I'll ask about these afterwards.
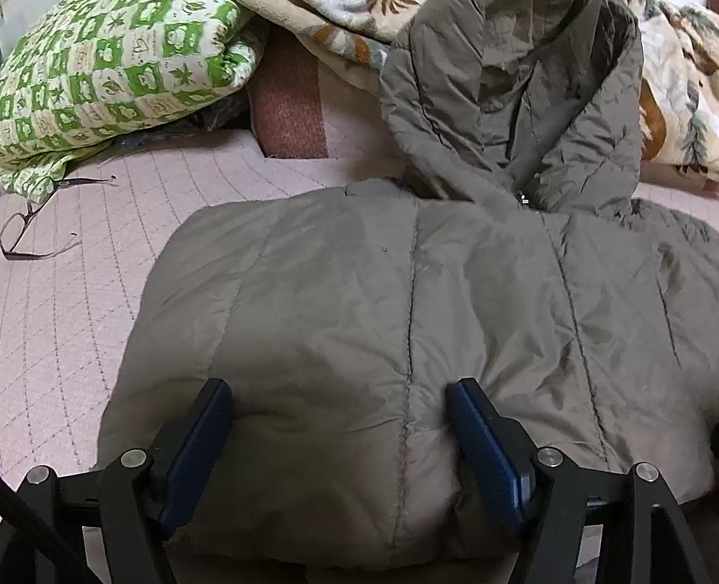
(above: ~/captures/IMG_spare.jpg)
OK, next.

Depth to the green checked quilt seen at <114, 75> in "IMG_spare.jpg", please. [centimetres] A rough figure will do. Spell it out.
Twenty-seven centimetres
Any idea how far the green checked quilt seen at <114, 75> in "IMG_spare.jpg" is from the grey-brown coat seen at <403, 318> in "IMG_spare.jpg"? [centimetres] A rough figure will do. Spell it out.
Thirty-eight centimetres
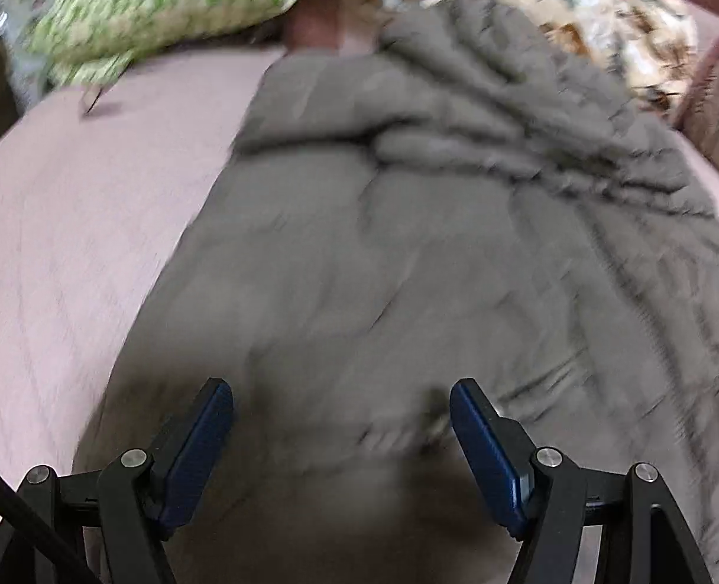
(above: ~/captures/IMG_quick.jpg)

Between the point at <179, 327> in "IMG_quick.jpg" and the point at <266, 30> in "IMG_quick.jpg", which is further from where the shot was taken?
The point at <266, 30> in "IMG_quick.jpg"
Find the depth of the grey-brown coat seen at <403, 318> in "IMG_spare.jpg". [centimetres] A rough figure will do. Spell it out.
Thirteen centimetres
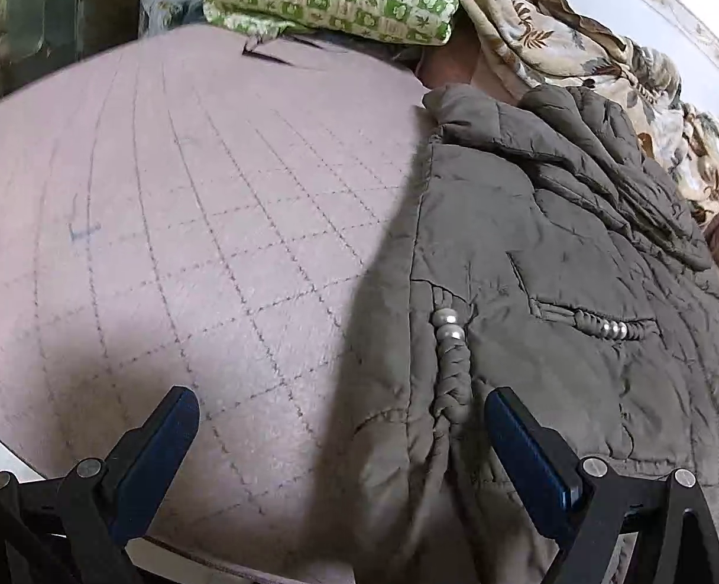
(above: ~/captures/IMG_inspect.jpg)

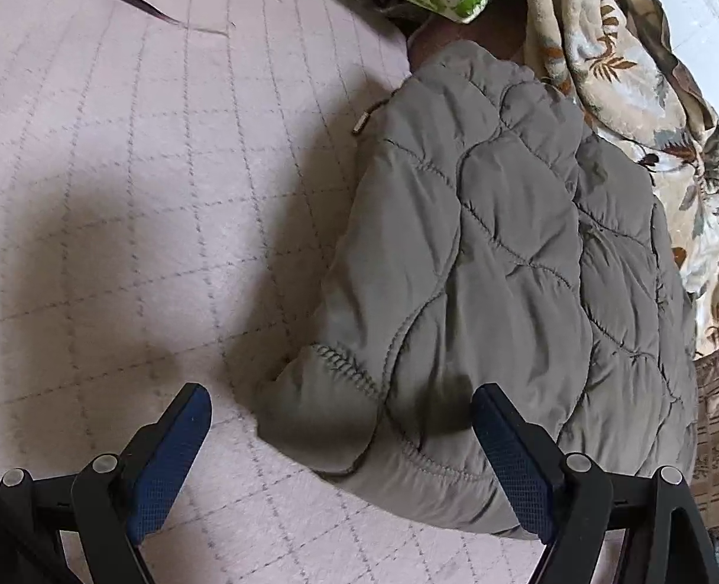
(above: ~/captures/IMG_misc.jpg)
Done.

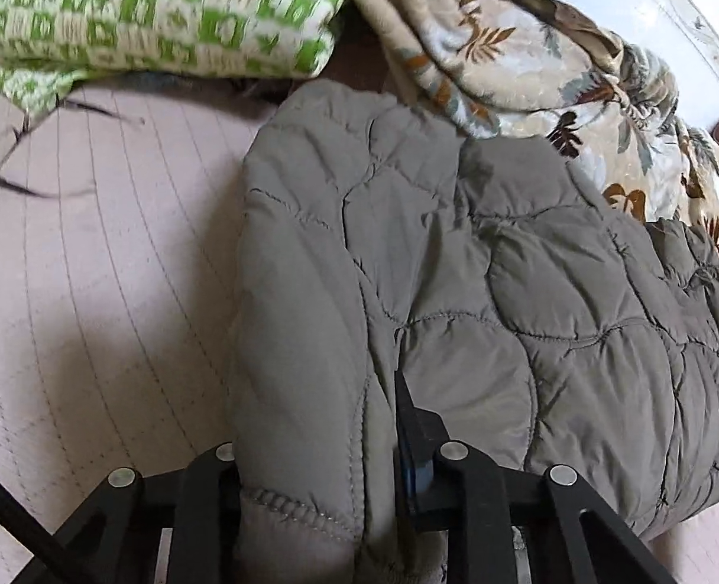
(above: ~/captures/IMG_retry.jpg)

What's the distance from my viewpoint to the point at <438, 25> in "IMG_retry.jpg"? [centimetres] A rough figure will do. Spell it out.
Twenty-eight centimetres
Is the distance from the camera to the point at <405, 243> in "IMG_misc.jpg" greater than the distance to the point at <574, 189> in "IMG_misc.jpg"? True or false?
False
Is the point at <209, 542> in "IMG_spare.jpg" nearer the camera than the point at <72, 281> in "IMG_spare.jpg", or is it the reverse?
The point at <209, 542> in "IMG_spare.jpg"
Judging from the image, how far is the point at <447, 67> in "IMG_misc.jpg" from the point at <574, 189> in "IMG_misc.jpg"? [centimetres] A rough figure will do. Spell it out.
Twelve centimetres
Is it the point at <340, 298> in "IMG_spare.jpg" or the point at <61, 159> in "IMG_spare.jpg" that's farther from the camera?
The point at <61, 159> in "IMG_spare.jpg"
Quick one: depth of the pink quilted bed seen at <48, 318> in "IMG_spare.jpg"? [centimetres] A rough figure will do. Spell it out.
Twenty-one centimetres
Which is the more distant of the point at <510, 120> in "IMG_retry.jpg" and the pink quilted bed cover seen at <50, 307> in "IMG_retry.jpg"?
The point at <510, 120> in "IMG_retry.jpg"
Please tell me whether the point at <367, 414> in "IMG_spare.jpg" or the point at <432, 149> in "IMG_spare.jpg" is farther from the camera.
The point at <432, 149> in "IMG_spare.jpg"
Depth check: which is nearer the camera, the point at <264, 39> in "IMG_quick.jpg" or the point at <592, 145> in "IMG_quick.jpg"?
The point at <592, 145> in "IMG_quick.jpg"
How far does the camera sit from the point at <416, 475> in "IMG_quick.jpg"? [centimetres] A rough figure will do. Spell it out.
Twelve centimetres
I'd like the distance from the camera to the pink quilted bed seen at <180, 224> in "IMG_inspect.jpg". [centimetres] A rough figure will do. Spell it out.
Nineteen centimetres
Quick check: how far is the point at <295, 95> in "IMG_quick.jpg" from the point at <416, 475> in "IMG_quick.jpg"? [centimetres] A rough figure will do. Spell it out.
Twenty-six centimetres
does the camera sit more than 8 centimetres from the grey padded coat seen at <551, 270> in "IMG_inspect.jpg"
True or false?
True
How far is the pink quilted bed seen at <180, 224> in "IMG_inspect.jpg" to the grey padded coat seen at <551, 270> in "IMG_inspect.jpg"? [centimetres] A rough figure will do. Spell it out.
Twenty-two centimetres
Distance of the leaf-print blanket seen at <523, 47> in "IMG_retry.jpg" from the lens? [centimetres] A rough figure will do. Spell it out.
Thirty-six centimetres
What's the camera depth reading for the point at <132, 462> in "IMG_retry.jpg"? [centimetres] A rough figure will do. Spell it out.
Fourteen centimetres
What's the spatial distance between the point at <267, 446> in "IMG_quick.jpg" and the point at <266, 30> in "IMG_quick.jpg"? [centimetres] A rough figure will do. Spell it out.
Sixty-six centimetres
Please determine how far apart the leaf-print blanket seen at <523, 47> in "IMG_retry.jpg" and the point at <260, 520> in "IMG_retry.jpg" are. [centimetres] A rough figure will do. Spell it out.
Fifty-two centimetres
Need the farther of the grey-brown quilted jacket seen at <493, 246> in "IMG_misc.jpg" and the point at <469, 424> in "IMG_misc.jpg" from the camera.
The grey-brown quilted jacket seen at <493, 246> in "IMG_misc.jpg"
